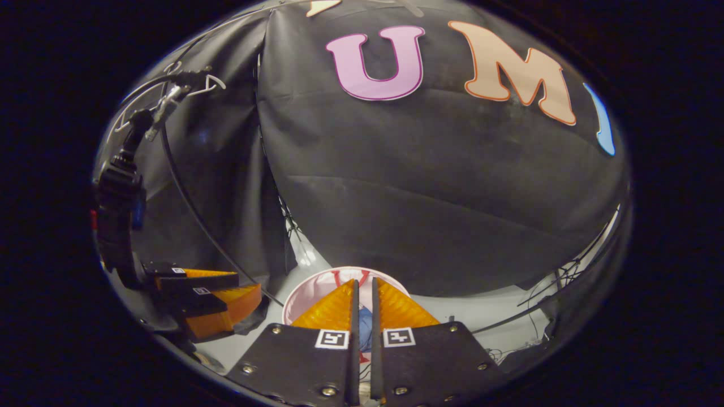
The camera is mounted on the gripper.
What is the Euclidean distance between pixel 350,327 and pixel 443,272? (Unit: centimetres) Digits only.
59.9
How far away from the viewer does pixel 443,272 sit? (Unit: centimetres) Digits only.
56.5
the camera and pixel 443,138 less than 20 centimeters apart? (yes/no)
No
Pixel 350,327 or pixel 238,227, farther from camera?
pixel 238,227
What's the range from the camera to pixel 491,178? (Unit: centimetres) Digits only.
36.0
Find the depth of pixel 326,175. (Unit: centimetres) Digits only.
52.5
